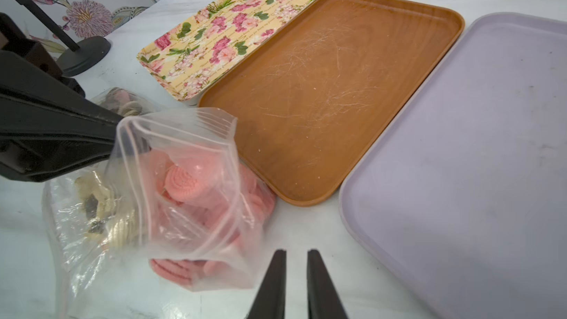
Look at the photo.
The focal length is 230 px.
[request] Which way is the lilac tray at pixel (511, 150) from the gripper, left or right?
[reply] right
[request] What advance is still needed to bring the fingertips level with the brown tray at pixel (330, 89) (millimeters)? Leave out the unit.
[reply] 214
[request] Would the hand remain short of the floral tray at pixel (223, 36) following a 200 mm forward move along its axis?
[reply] Yes
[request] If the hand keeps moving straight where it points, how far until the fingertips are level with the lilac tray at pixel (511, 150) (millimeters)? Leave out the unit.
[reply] 107
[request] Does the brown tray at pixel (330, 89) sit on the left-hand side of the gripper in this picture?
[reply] No
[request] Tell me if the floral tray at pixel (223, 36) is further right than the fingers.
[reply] No
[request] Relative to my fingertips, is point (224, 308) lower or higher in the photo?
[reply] Lower
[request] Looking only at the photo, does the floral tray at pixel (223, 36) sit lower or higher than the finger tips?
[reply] Higher
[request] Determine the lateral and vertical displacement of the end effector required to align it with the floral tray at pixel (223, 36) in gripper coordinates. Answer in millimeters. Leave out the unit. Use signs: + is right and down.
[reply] -134, -48
